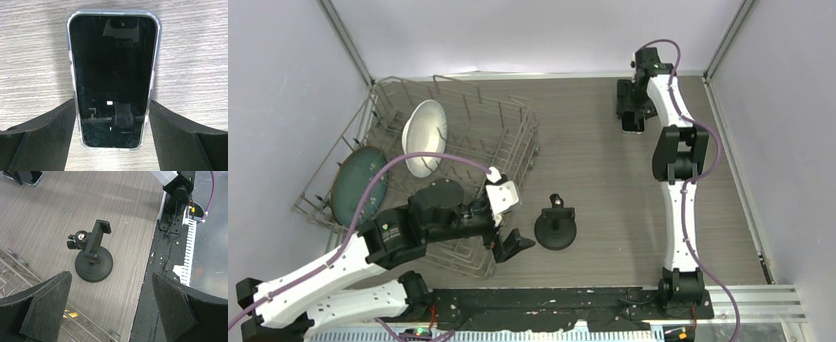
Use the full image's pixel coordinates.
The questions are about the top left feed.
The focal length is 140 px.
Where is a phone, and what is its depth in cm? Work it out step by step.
Position in the image: (113, 78)
Endpoints: (71, 79), (153, 80)
Apparent span = sqrt((153 - 71)^2 + (80 - 79)^2) = 82 px
Real span: about 7.9 cm
Depth = focal length * real span / apparent span = 140 * 7.9 / 82 = 13.5 cm
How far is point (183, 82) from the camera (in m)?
0.141
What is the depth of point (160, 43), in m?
0.124
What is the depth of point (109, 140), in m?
0.165
